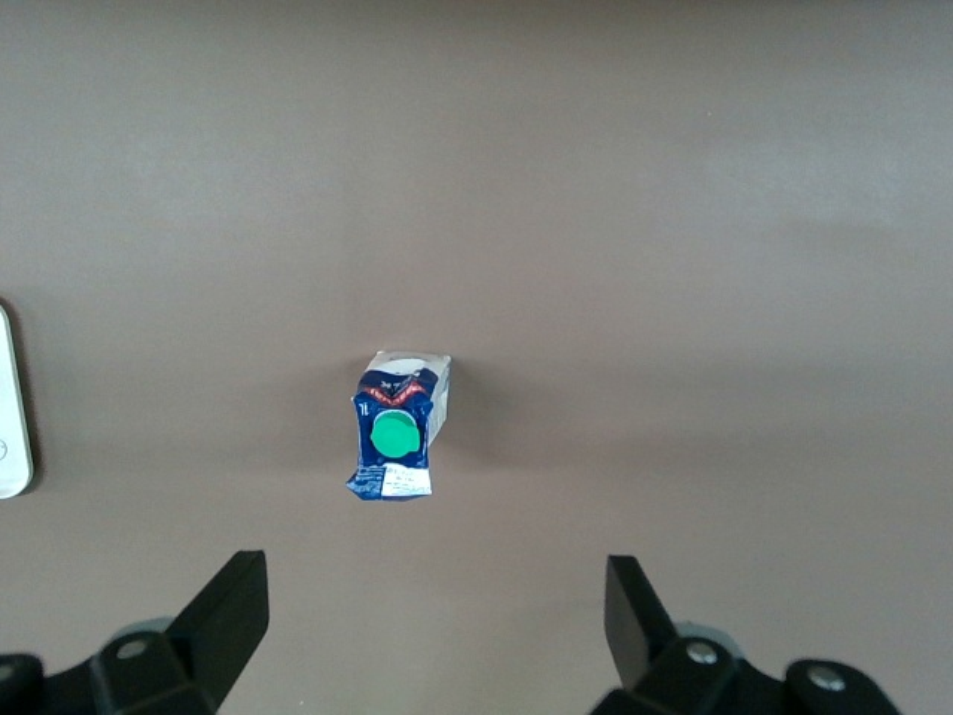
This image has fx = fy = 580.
the green screw cap aperture needed:
34 millimeters.
the green screw cap depth:
409 millimeters.
